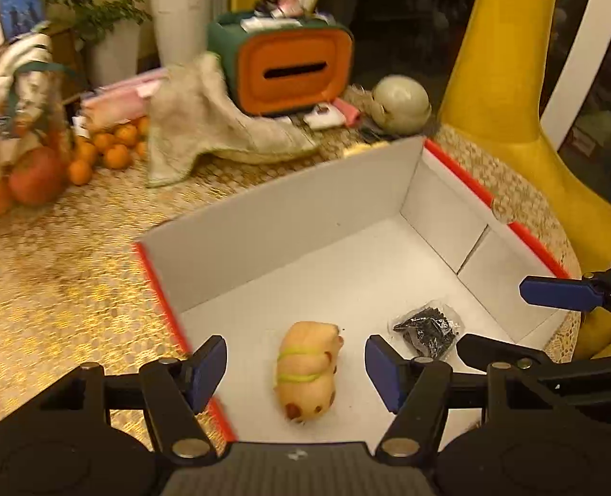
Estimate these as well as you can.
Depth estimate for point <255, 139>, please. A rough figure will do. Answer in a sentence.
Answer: The range from the camera to point <255, 139> is 17 in.
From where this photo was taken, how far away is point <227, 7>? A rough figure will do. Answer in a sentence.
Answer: From the viewpoint of this photo, point <227, 7> is 48 in away.
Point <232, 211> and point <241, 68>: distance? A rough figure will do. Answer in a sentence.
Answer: Point <232, 211> and point <241, 68> are 10 in apart.
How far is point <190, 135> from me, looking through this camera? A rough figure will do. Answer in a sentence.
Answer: Point <190, 135> lies at roughly 18 in from the camera.
